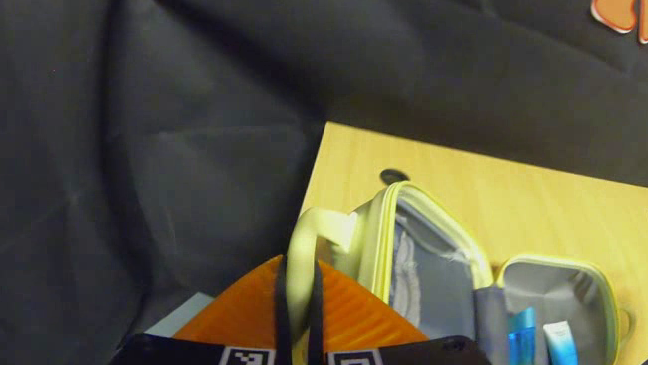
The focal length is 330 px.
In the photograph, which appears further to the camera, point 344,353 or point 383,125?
point 383,125

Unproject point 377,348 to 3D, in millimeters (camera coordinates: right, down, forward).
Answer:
(16, 54, 78)

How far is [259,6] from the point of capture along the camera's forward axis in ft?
1.443

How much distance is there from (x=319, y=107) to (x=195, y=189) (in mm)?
358

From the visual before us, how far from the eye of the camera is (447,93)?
0.545 metres

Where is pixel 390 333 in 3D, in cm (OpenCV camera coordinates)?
(2.2, 5.6, 9.1)

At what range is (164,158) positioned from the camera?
0.628 metres

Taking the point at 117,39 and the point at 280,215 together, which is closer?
the point at 117,39

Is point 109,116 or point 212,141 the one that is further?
point 212,141

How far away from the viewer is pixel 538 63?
445 mm

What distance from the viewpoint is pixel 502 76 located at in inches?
19.18

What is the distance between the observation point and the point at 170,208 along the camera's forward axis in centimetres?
72.4

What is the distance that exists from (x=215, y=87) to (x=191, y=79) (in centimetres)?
5.1

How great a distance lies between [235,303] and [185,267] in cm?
91.2

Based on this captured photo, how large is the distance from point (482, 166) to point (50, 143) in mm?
817

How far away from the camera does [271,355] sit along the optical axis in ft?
0.243

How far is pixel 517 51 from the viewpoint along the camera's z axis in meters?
0.439
